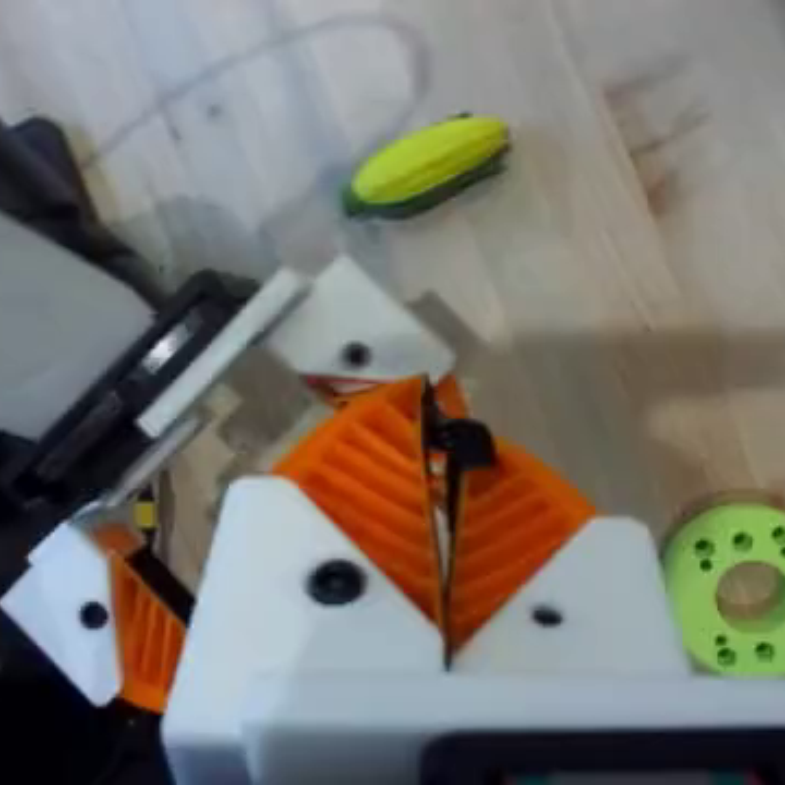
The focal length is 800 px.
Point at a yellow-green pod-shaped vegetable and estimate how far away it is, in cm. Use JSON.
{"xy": [426, 162], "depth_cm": 40.1}
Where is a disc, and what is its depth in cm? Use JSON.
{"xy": [751, 589], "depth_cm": 41.9}
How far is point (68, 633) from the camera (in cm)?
27.8
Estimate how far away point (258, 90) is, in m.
0.44
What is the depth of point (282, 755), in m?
0.11
